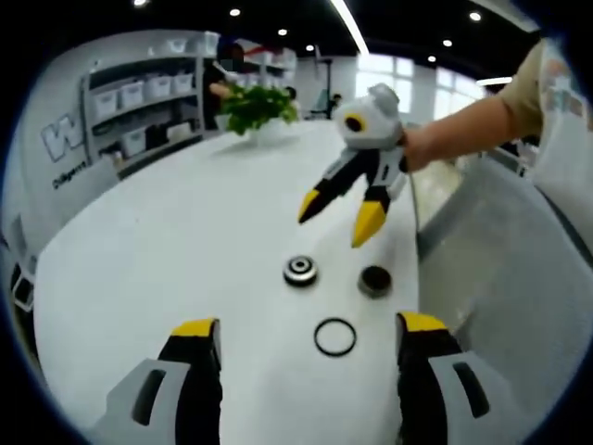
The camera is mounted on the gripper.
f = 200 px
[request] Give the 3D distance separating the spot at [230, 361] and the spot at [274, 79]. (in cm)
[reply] 451.3 centimetres
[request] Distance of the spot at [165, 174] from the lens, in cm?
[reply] 61.6 centimetres
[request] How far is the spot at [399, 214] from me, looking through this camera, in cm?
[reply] 36.7 centimetres
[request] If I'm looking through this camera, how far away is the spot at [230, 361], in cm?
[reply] 15.6 centimetres
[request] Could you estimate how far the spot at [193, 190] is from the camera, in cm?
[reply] 47.2 centimetres
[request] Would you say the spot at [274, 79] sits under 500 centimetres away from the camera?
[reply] Yes
